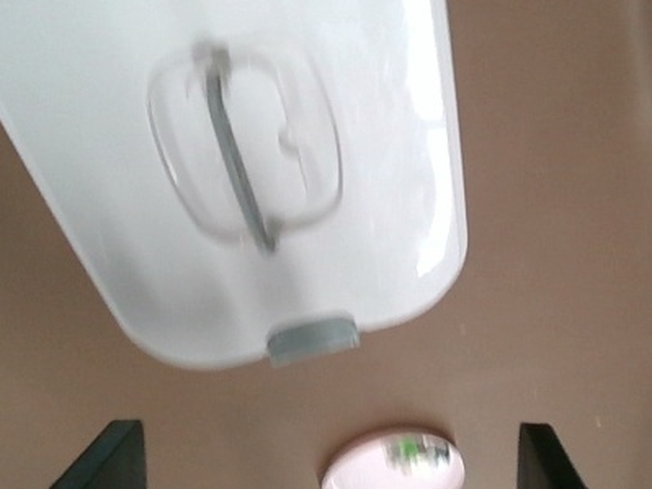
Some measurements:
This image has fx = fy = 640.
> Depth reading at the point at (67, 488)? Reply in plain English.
From where the picture was taken, the point at (67, 488) is about 124 mm away.
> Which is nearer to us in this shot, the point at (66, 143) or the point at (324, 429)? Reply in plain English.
Comparing the point at (66, 143) and the point at (324, 429), the smaller distance from the camera belongs to the point at (66, 143).
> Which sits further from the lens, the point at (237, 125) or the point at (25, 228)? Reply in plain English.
Between the point at (25, 228) and the point at (237, 125), the object deeper in the scene is the point at (25, 228).
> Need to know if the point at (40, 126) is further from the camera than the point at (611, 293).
No.
